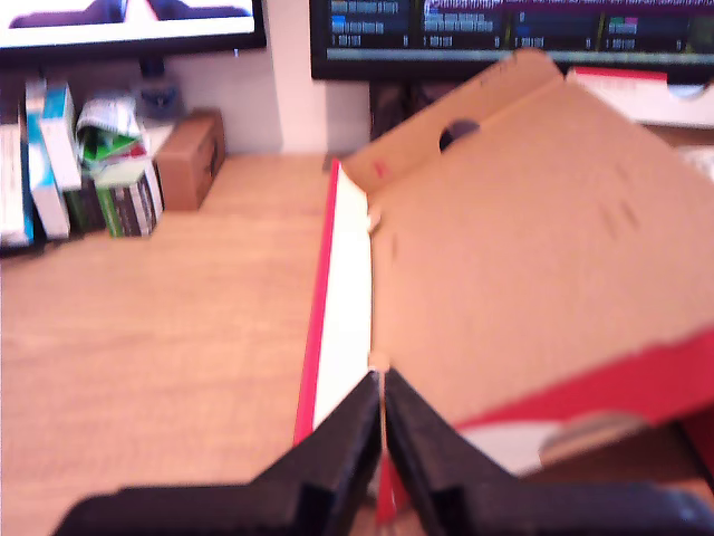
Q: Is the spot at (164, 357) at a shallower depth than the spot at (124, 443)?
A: No
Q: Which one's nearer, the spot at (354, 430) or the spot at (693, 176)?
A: spot at (354, 430)
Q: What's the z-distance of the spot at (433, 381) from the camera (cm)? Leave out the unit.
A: 24.8
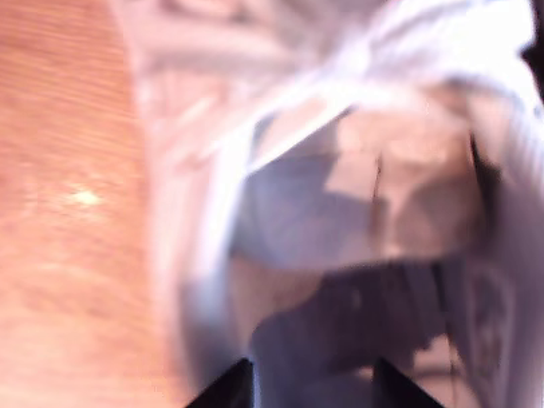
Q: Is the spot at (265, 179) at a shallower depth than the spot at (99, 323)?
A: Yes
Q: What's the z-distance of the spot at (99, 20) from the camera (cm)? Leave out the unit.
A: 19.0
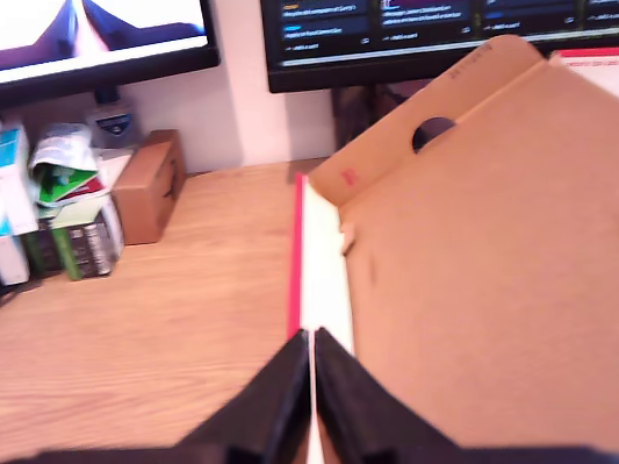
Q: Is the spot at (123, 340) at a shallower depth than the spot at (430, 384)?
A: No
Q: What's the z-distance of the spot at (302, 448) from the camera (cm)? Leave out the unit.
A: 10.9
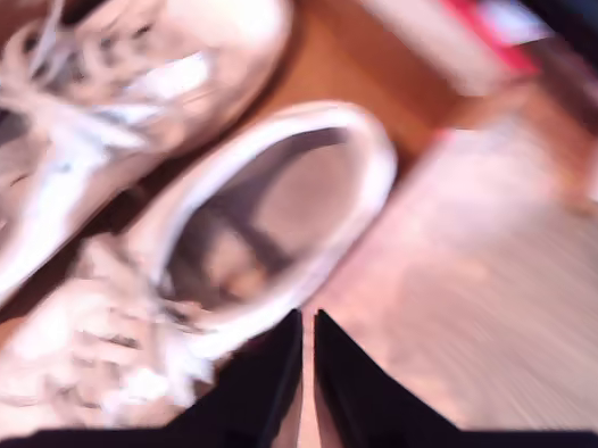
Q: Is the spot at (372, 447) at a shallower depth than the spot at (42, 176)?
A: Yes
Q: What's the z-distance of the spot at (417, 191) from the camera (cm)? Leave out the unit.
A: 32.6
